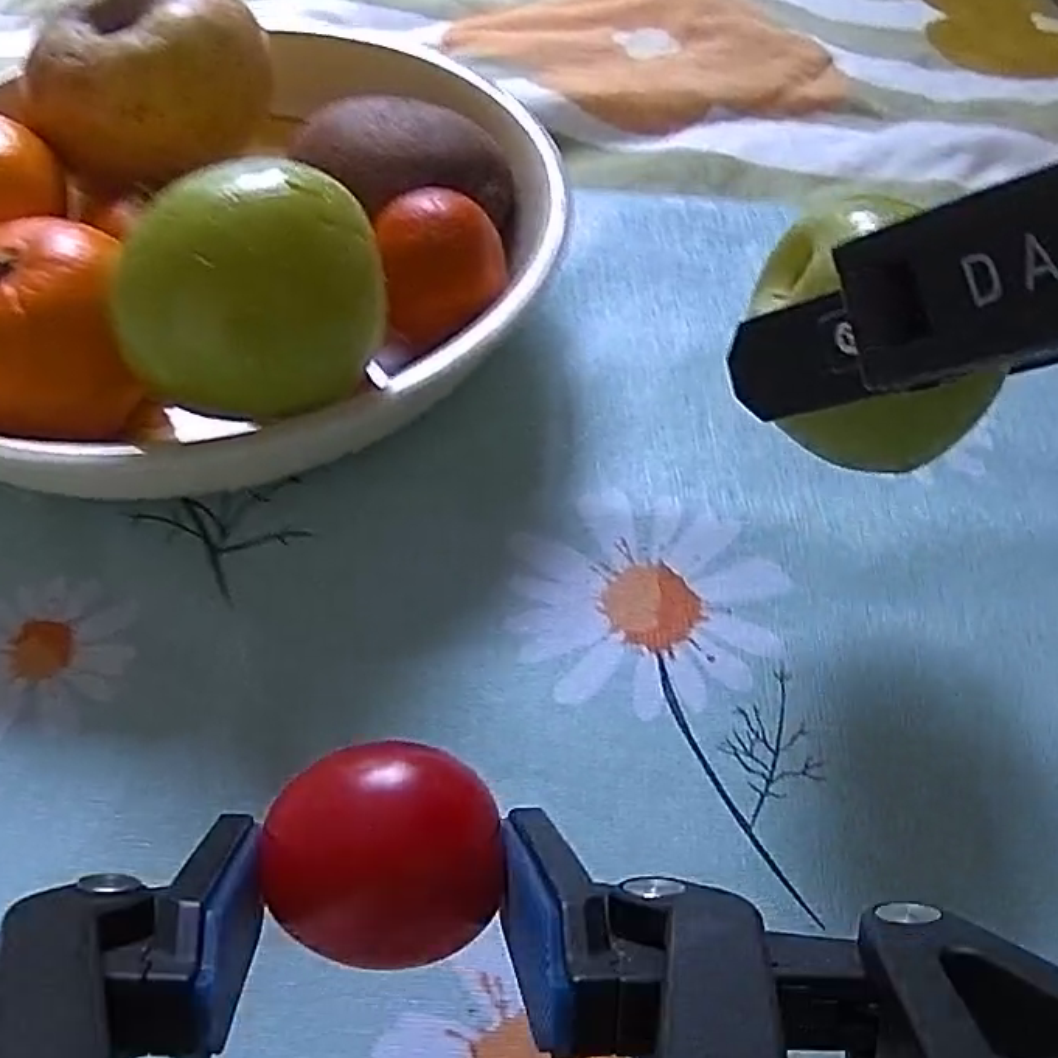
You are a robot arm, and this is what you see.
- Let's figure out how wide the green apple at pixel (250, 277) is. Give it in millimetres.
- Approx. 52 mm.
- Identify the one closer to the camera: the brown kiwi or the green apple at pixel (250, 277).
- The green apple.
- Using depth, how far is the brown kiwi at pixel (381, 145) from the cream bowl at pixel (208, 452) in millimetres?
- Approx. 110 mm.
